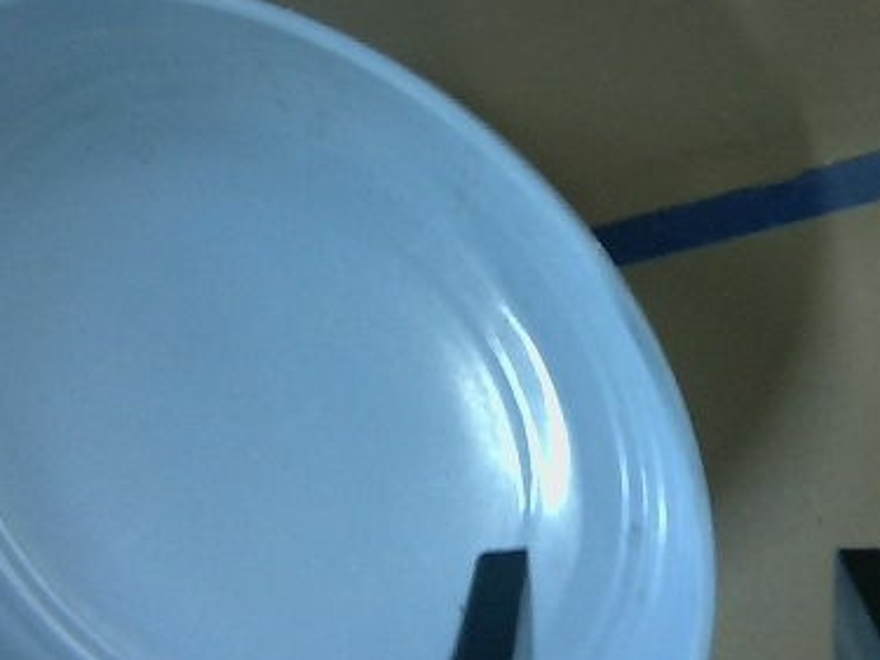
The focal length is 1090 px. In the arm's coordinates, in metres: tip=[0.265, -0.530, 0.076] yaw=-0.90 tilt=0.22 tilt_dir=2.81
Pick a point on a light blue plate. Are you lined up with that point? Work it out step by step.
Light blue plate: at (233, 339)
Going straight down, the gripper lands at: (722, 404)
Gap right in the picture: about -0.102 m
Gap up in the picture: about 0.017 m
Picture right, in the arm's axes = (cos(yaw), sin(yaw)) = (cos(-0.90), sin(-0.90)) = (0.622, -0.783)
Picture up, in the arm's axes = (-sin(yaw), cos(yaw)) = (0.783, 0.622)
Move = gap right * picture right + gap up * picture up = -0.102 * (0.622, -0.783) + 0.017 * (0.783, 0.622) = (-0.050, 0.090) m
New position = tip + move = (0.265, -0.530) + (-0.050, 0.090) = (0.215, -0.440) m
Distance to move = sqrt((-0.050)^2 + 0.090^2) = 0.103 m
Lined up (within 0.02 m)? 0.103 >= 0.02, so no
